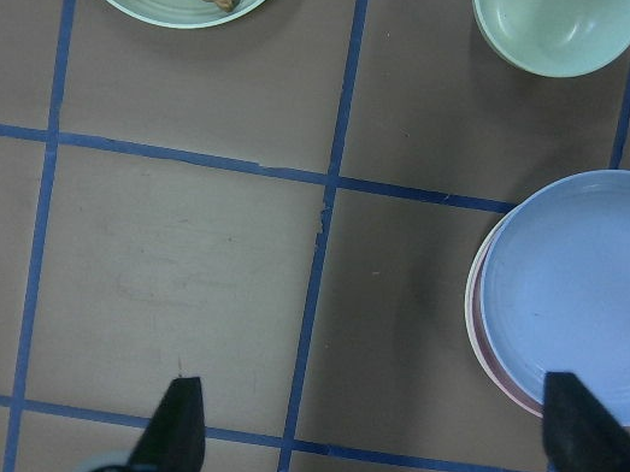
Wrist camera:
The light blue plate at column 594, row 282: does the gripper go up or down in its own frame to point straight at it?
Down.

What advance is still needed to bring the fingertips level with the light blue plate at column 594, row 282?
About 32.7 cm.

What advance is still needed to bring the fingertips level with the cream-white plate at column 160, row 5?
About 32.4 cm.

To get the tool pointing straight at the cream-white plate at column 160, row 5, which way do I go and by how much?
Left: 15.2 cm; up: 17.3 cm.

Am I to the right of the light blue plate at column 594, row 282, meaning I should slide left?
No.

